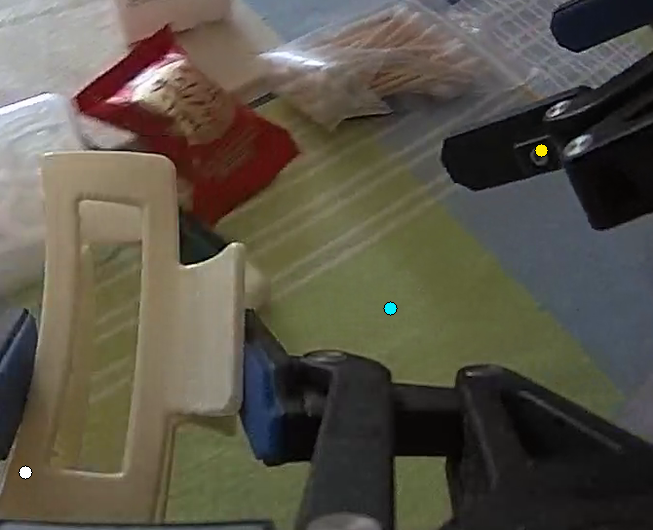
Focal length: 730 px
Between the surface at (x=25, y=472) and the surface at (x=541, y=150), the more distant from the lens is the surface at (x=541, y=150).
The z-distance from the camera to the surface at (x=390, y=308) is 0.23 m.
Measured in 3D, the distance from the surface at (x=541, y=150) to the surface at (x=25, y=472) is 0.13 m.
